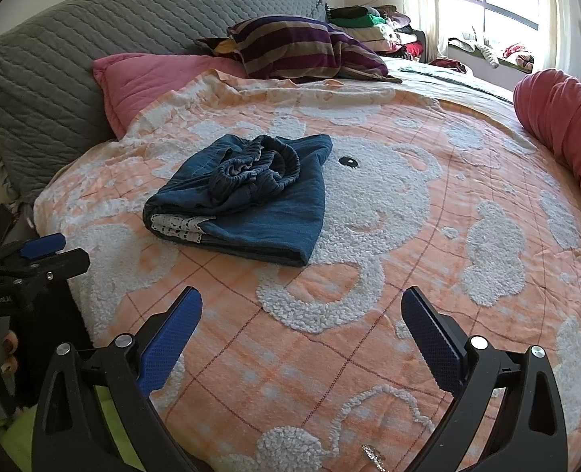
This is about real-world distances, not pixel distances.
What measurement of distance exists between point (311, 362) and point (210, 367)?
73 mm

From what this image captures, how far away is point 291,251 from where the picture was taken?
8.30 inches

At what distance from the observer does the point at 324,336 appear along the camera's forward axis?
16.9cm

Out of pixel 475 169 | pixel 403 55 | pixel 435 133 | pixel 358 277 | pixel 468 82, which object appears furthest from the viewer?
pixel 403 55

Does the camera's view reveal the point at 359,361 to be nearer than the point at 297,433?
No

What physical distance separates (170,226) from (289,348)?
0.17 meters

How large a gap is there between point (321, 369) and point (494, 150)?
1.727 feet

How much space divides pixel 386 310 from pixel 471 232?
0.518 ft

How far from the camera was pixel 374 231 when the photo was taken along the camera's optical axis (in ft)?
0.80

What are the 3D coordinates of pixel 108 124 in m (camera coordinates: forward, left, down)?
(0.540, 0.556, -0.325)

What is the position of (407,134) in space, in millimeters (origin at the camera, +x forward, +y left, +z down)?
(408, -225, -193)

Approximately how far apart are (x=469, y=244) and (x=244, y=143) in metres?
0.33

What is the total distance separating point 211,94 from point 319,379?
27.68 inches

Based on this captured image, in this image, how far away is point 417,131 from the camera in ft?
1.37

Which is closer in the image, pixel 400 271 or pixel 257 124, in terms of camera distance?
pixel 400 271

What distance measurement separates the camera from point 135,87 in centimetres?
50.1

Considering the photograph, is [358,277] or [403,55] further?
[403,55]

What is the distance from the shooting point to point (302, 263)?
214mm

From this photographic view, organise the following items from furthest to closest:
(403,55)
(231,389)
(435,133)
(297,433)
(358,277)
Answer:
(403,55) → (435,133) → (358,277) → (231,389) → (297,433)

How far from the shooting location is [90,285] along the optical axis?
0.705 feet

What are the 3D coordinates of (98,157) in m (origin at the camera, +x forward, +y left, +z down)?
(0.456, 0.481, -0.187)

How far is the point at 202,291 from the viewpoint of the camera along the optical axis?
0.21 m

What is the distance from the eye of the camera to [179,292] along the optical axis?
0.21 meters
